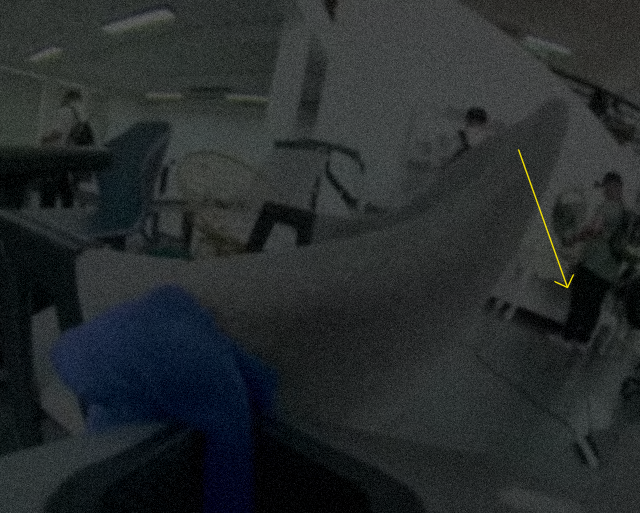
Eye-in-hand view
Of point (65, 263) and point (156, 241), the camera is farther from point (156, 241).
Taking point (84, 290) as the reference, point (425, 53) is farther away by 313 cm.
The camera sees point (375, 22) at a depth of 330 cm.
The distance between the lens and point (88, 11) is 236 cm.
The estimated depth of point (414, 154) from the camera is 328 cm.
